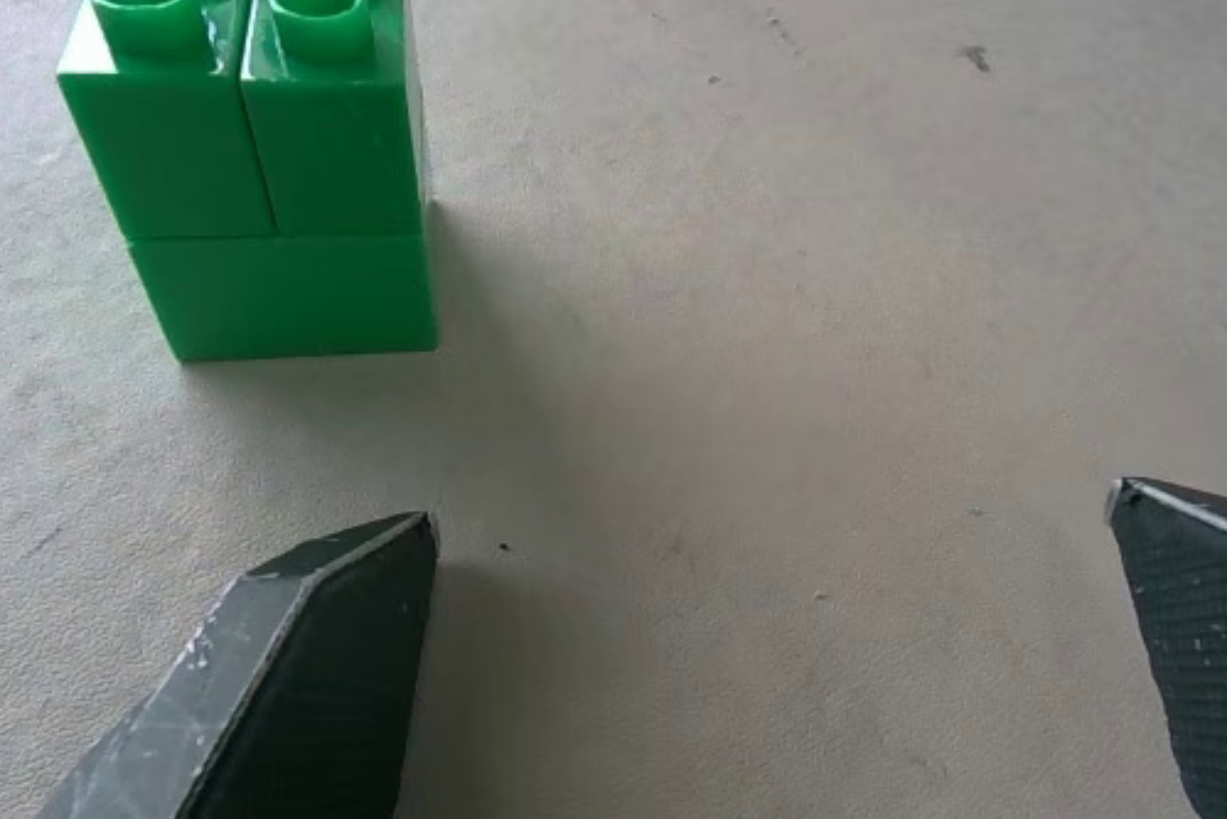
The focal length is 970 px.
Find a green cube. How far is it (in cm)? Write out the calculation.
Location: (151, 65)
Edges: (57, 71), (239, 63)
Span in pixels = √((239 - 57)² + (71 - 63)²) = 182 px
Physical span ≈ 1.7 cm
Depth = focal length · physical span / span in pixels = 970 · 1.7 / 182 = 9.1 cm
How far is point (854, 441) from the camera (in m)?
0.124
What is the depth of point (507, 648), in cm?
10.1
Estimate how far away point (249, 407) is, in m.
0.117
